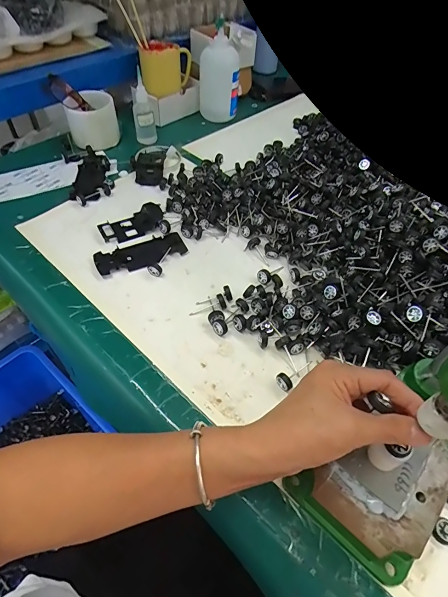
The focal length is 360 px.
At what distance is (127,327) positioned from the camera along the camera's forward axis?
43.7 centimetres

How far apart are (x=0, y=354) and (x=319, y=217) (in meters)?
0.865

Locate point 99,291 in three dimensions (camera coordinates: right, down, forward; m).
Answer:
(-0.160, -0.009, 0.464)

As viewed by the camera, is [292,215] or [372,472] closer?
[372,472]

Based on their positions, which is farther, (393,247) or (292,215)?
(292,215)

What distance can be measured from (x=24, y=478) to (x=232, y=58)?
29.79 inches

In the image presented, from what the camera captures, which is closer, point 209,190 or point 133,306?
point 133,306

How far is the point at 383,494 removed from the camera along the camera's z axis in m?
0.300

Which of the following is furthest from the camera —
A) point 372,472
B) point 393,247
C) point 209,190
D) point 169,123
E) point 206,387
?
point 169,123

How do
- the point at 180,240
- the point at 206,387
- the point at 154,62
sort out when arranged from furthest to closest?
the point at 154,62 → the point at 180,240 → the point at 206,387

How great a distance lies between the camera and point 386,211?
18.48 inches

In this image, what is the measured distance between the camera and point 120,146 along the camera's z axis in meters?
0.703

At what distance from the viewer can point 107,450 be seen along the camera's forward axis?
0.271 metres

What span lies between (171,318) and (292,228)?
0.729 ft

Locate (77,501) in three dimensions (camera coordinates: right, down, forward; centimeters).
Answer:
(-10.4, 14.5, 25.8)

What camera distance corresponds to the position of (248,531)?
320mm

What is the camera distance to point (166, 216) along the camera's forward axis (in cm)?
54.8

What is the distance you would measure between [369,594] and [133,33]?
903mm

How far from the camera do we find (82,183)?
1.985 feet

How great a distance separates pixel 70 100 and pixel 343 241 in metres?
0.543

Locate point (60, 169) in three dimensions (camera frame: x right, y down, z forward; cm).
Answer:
(-28.6, -22.4, 62.9)

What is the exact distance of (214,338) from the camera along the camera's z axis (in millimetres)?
433
